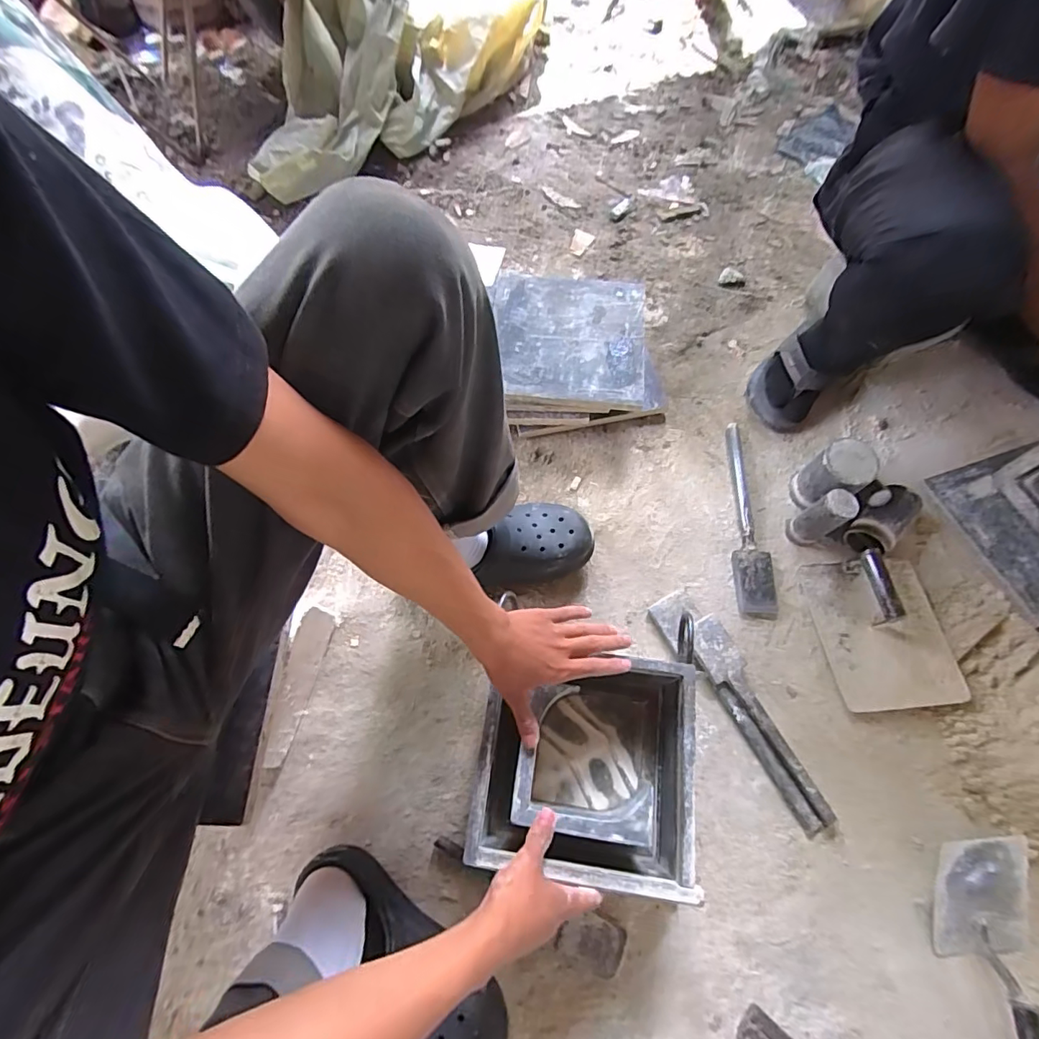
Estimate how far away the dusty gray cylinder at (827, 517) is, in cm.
73.8
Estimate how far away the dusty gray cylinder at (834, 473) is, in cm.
76.3
